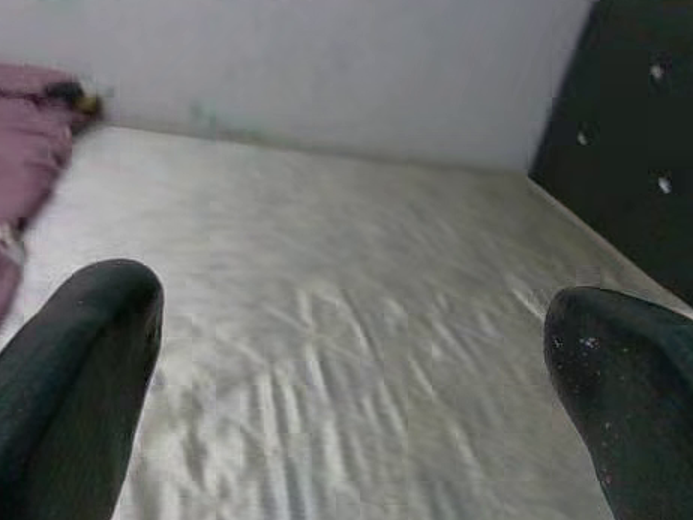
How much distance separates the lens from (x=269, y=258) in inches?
37.56

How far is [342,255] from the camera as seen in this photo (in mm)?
1013

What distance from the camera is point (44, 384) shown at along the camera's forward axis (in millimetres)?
64

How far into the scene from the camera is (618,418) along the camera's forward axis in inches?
3.28

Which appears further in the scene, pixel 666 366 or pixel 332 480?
pixel 332 480

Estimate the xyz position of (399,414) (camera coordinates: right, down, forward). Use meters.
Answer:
(0.060, 0.178, 0.707)

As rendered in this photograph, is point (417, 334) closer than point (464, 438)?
No

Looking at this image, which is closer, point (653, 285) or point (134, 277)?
point (134, 277)

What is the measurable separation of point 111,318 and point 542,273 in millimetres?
1114

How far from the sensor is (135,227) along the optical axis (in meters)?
0.947

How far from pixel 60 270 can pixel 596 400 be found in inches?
32.64

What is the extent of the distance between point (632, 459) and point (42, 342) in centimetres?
7.5

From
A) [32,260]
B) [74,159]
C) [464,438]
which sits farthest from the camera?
[74,159]

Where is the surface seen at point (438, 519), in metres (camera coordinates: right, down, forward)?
(0.087, 0.249, 0.588)

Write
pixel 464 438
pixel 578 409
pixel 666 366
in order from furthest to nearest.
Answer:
pixel 464 438, pixel 578 409, pixel 666 366

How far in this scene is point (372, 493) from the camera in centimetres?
59.6

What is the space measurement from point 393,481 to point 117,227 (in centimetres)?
58.3

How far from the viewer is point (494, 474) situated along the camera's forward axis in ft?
2.158

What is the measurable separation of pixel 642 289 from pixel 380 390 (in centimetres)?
66.0

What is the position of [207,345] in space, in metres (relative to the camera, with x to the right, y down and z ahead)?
(-0.170, 0.104, 0.737)

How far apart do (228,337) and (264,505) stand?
0.823 ft

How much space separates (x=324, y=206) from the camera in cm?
117.8

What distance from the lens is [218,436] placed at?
24.20 inches
